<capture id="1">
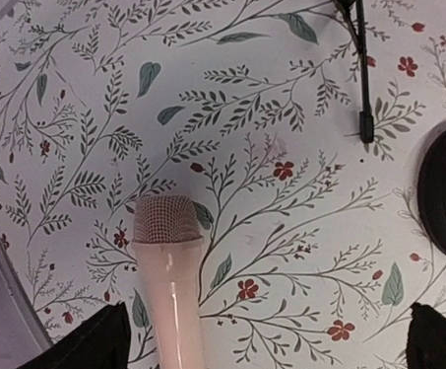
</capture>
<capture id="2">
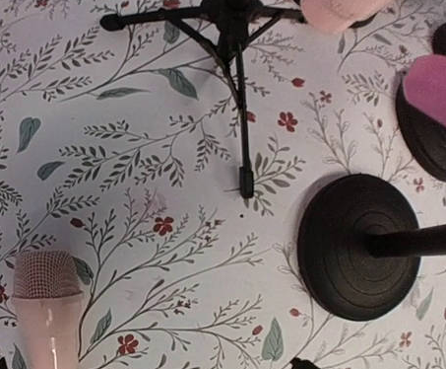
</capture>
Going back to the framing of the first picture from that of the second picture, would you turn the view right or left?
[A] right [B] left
B
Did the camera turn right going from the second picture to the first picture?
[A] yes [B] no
B
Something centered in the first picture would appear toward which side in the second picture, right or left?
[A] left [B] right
A
